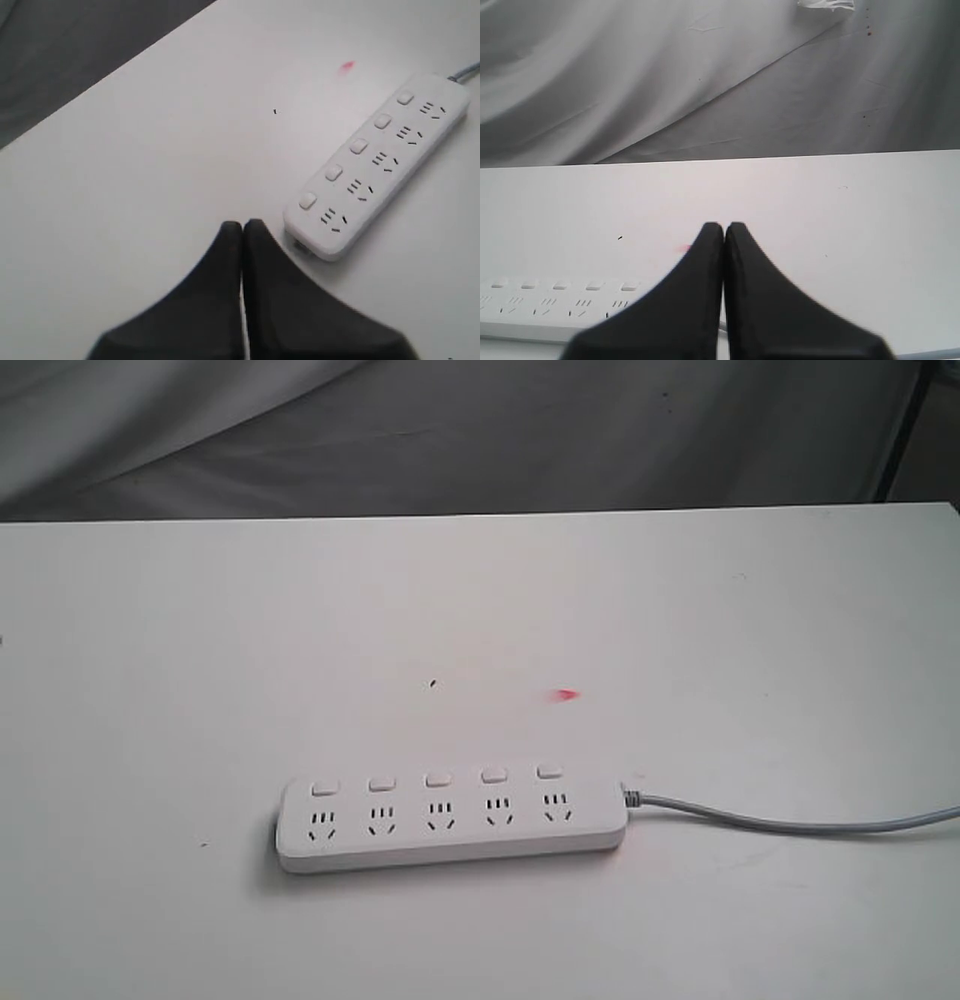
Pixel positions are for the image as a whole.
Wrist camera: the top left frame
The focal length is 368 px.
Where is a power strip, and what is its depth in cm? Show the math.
Location: (380, 160)
Endpoints: (350, 137), (403, 183)
Size in the image = sqrt((403 - 350)**2 + (183 - 137)**2) = 70 px
Actual size ~ 7.4 cm
Depth = focal length * actual size / size in the image = 368 * 7.4 / 70 = 38.9 cm
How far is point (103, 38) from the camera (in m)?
1.09
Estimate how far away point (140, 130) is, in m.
0.53
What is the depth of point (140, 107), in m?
0.56
